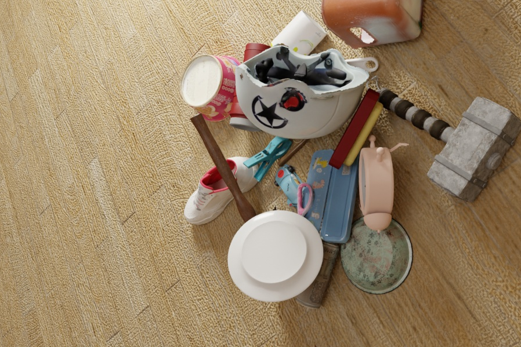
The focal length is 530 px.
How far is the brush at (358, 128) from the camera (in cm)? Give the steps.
Edge pixels: (378, 92), (332, 167)
True span across the view ≈ 17.5 cm
Span in the image = √((378 - 332)² + (167 - 92)²) = 88 px
Distance from the camera = focal length · true span / span in the image = 530 · 17.5 / 88 = 105.4 cm
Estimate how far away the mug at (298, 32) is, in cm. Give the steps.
Edge pixels: (304, 11), (272, 45)
True span across the view ≈ 10.7 cm
Span in the image = √((304 - 272)² + (45 - 11)²) = 47 px
Distance from the camera = focal length · true span / span in the image = 530 · 10.7 / 47 = 120.7 cm
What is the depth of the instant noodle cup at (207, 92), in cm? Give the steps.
Edge pixels: (210, 55), (210, 121)
True span across the view ≈ 16.9 cm
Span in the image = 121 - 55 = 66 px
Distance from the camera = focal length · true span / span in the image = 530 · 16.9 / 66 = 135.7 cm
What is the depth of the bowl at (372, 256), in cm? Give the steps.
Edge pixels: (362, 217), (362, 290)
True span across the view ≈ 14.4 cm
Span in the image = 290 - 217 = 73 px
Distance from the camera = focal length · true span / span in the image = 530 · 14.4 / 73 = 104.5 cm
